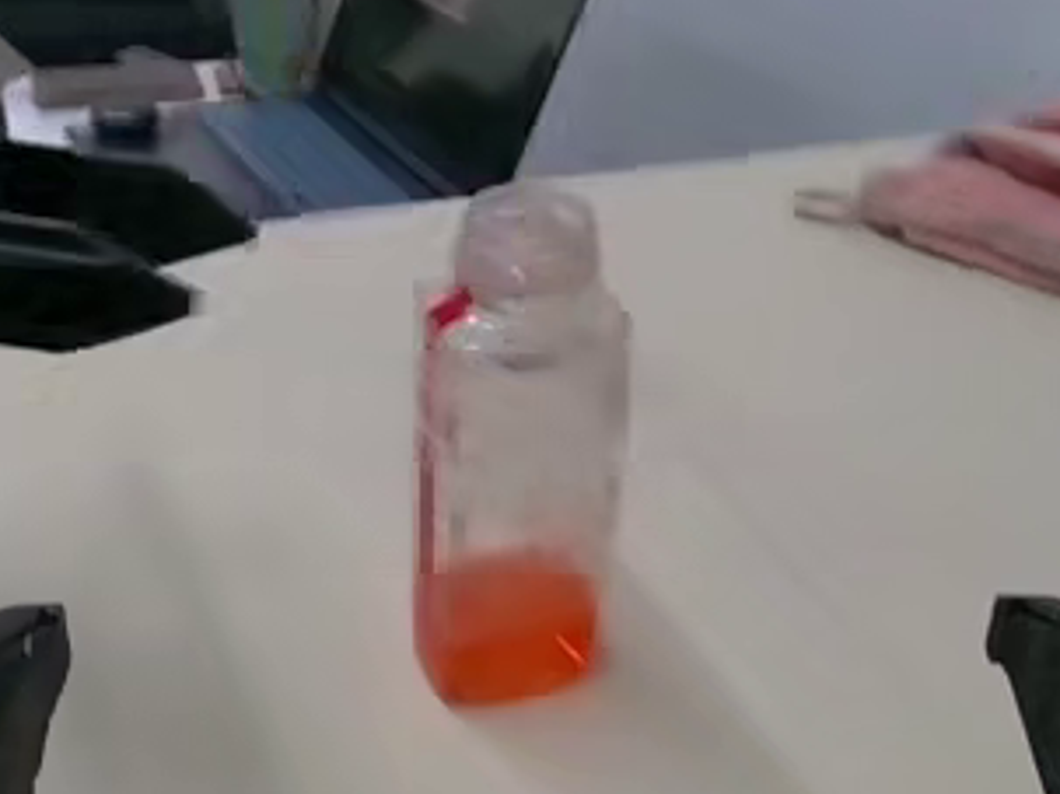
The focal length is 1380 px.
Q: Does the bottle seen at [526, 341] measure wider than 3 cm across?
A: Yes.
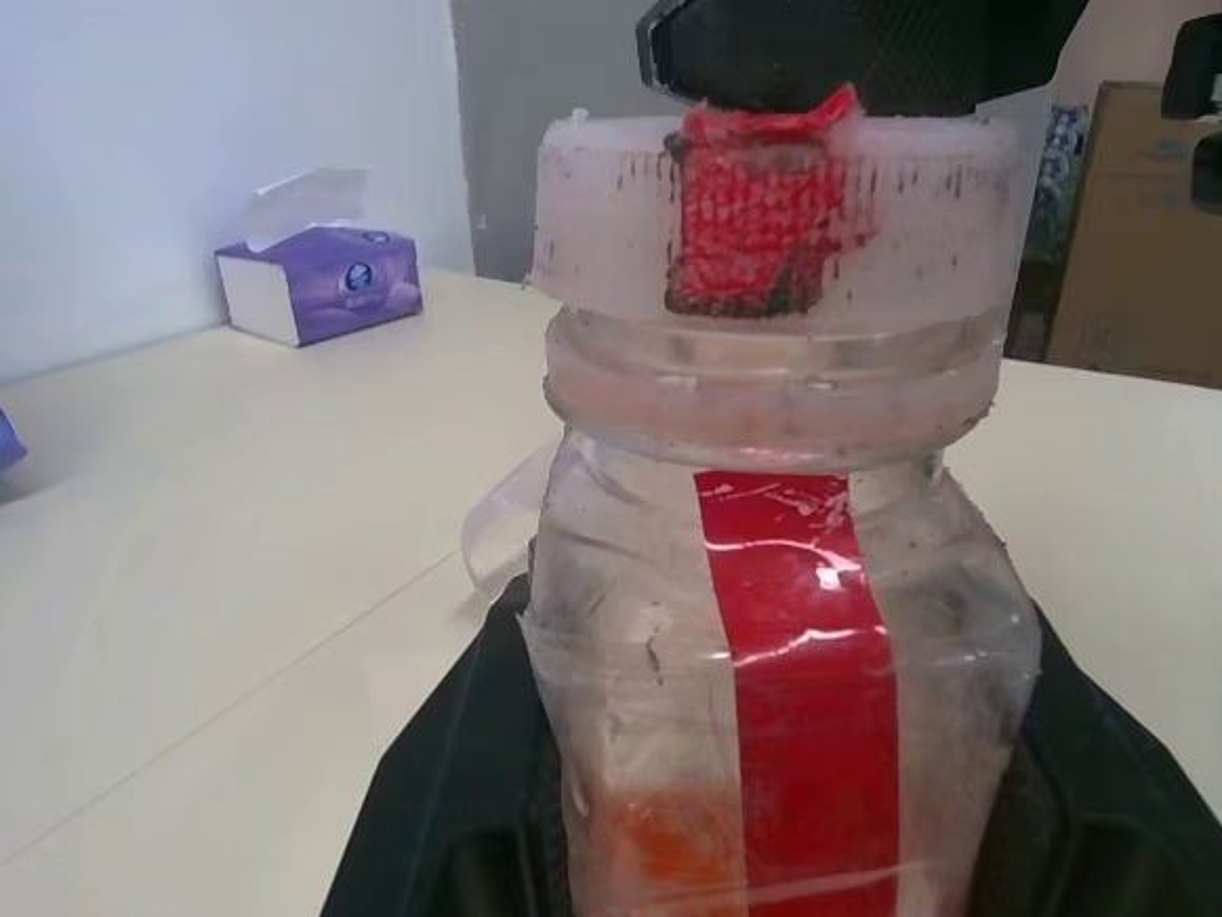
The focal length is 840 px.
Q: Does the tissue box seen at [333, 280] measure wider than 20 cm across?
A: No.
